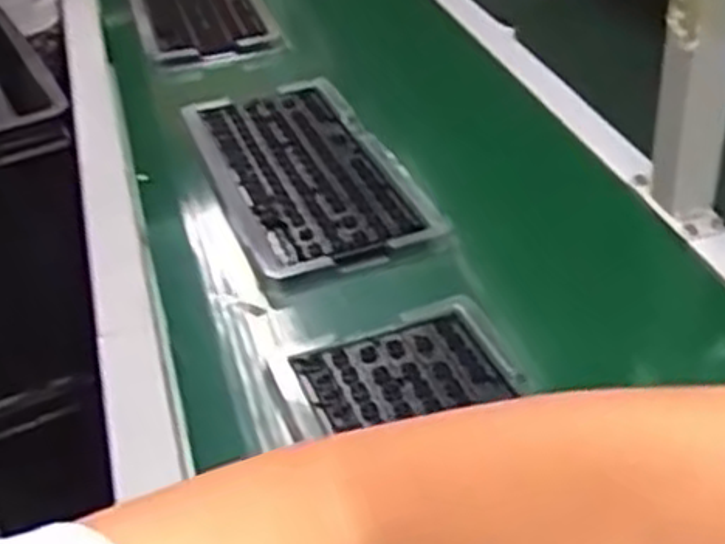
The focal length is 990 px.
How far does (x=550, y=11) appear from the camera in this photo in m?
1.196

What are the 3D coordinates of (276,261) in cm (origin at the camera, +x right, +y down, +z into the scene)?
(-6.9, -0.9, 79.6)

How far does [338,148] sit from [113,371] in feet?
1.076

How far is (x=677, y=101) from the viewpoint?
748 millimetres

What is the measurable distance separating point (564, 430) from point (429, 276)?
565mm

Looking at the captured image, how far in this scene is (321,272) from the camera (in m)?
0.779

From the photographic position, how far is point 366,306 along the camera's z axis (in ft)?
2.662

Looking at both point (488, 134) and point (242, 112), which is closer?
point (242, 112)

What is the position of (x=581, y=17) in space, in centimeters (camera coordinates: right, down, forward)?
(27.0, -31.3, 121.3)

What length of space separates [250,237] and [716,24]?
407mm

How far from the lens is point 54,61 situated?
1.763 metres

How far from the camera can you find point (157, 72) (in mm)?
1191

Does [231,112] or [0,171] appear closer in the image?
[231,112]

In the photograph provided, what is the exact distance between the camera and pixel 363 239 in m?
0.801

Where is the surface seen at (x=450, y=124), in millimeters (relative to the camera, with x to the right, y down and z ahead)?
(163, -274, 1839)

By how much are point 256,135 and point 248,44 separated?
0.275 meters

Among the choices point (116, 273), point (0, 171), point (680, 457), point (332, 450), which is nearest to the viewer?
point (680, 457)

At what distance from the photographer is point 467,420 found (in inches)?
9.94

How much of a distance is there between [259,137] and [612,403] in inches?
29.65

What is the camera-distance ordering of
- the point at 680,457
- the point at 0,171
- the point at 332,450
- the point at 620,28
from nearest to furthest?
the point at 680,457 < the point at 332,450 < the point at 0,171 < the point at 620,28

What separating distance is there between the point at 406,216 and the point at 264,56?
476 millimetres

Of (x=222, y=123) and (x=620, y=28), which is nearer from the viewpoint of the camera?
(x=222, y=123)

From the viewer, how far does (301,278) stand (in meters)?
0.777
